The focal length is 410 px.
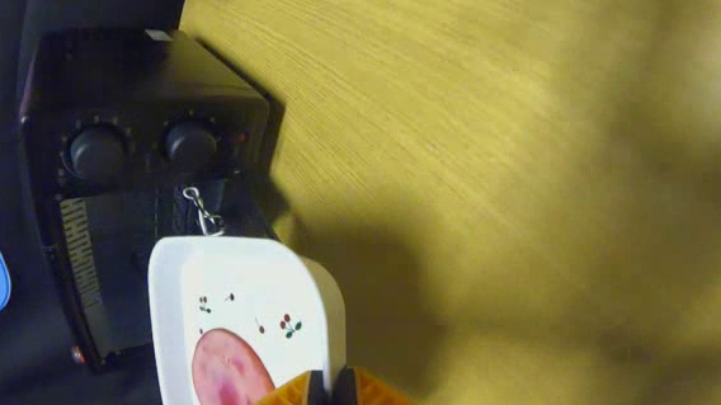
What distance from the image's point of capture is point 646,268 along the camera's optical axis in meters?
0.142

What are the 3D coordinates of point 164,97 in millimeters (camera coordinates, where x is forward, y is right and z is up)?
(243, -131, 81)

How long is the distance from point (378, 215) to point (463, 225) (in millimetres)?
57

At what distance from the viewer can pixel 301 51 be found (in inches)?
11.15

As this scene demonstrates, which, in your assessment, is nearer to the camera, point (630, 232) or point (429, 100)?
point (630, 232)

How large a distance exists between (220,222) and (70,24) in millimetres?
510

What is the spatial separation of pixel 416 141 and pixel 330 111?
2.91 inches

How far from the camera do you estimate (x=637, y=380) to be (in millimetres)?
139

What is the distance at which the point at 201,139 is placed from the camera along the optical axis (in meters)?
0.261

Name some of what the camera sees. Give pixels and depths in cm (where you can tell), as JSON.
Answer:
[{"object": "toaster oven", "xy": [136, 155], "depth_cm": 25.0}, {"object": "pale wood-grain table", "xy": [593, 117], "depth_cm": 15.5}, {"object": "white plate", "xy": [257, 295]}]

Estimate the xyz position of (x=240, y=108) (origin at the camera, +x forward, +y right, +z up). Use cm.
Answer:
(27.7, -8.5, 7.7)

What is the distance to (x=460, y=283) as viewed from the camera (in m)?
0.209

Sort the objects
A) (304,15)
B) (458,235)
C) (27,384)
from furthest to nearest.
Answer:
1. (27,384)
2. (304,15)
3. (458,235)

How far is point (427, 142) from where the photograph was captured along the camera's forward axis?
0.729 feet

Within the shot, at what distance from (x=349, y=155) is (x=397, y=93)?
0.056m

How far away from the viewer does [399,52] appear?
22.9 cm

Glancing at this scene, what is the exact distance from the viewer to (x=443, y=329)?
0.214 metres
